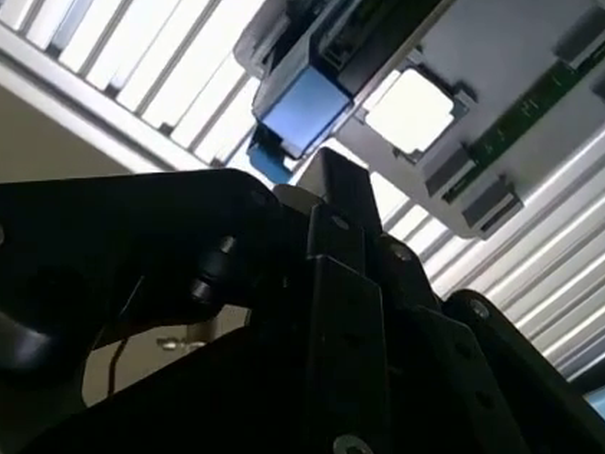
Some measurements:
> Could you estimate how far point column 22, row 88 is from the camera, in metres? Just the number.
0.350
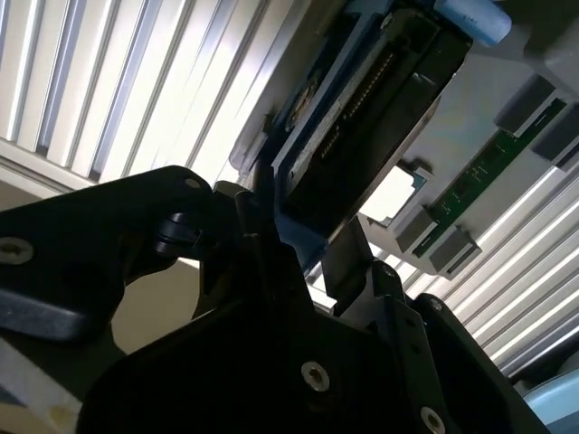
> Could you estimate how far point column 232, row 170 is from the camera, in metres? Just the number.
0.272
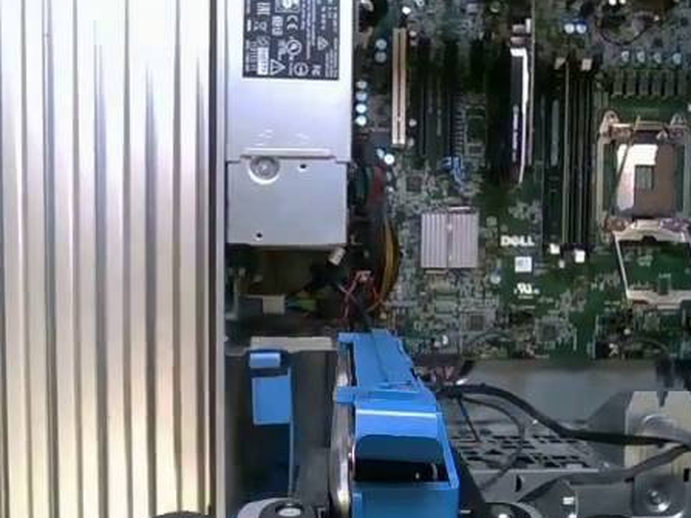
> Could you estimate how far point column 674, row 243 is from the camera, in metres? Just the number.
0.487
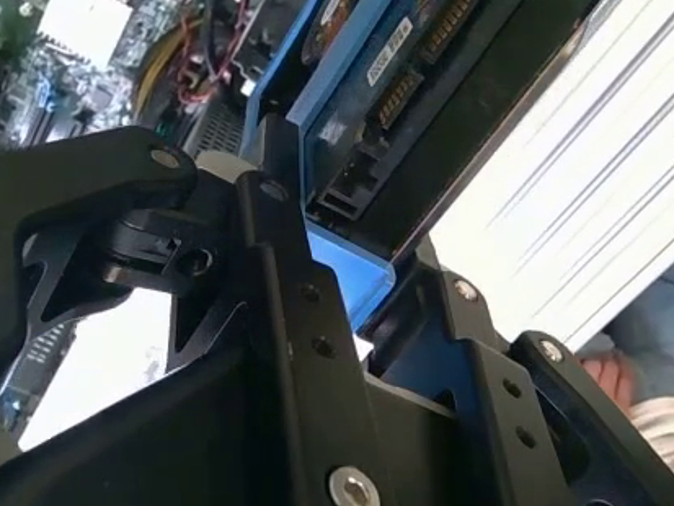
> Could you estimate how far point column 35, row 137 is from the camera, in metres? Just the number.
0.412
